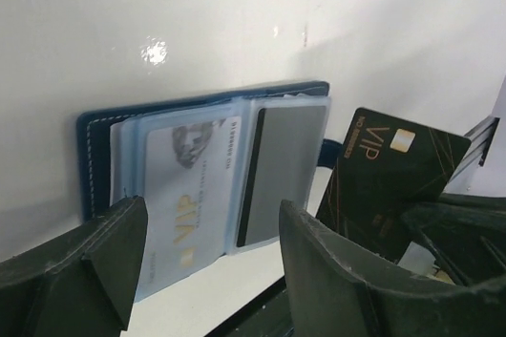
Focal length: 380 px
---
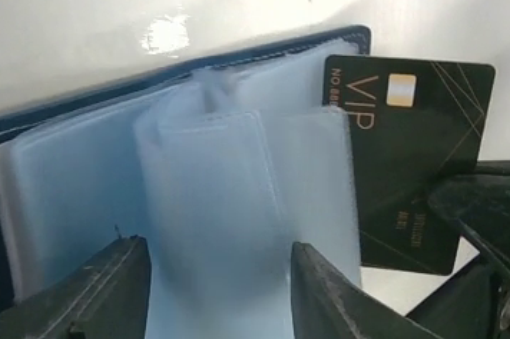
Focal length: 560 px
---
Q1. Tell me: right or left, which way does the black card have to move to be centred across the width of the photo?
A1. left

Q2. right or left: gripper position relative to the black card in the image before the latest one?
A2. left

